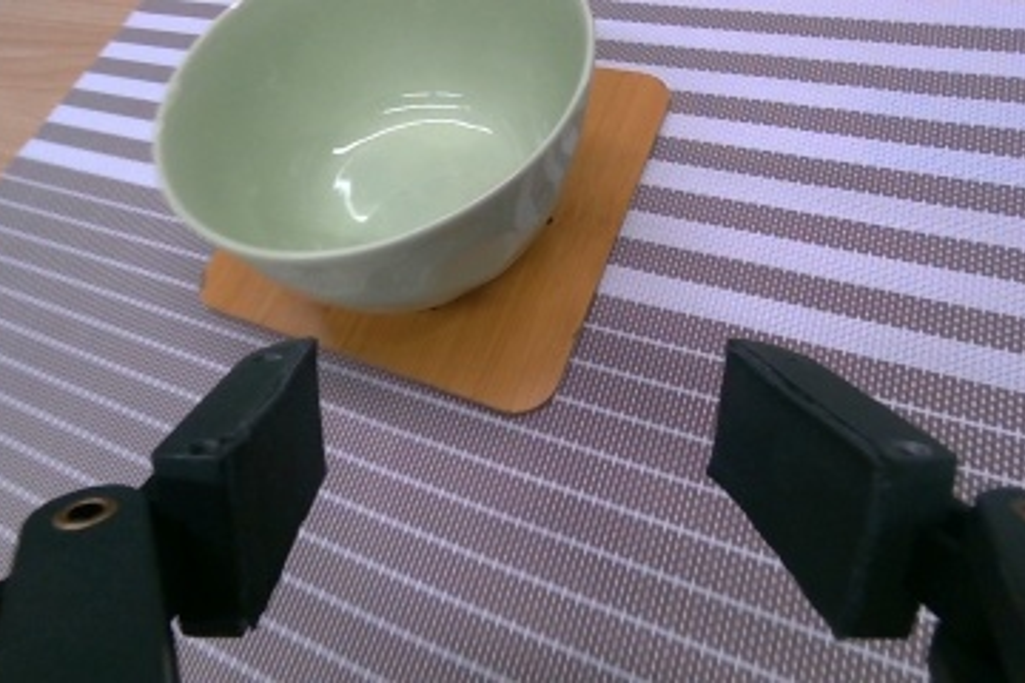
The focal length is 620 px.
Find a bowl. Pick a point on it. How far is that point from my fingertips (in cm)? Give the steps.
Where the fingertips would meet: pixel (517, 377), depth ≈ 11.2 cm
Bowl: pixel (371, 120), depth ≈ 23.0 cm
Ahead = object depth − fingertip depth = 23.0 − 11.2 = 11.8 cm
Right of the fingertips ≈ -4.5 cm
Down from the fingertips ≈ -8.8 cm
Straight-line distance = √(ahead² + right² + down²) = √(11.8² + (-4.5)² + (-8.8)²) = 15.4 cm
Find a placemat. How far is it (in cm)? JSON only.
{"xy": [531, 547], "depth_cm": 16.7}
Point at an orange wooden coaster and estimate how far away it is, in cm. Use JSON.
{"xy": [485, 348], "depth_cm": 19.3}
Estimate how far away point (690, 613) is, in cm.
15.3
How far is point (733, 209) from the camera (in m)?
0.199
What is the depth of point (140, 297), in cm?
23.7
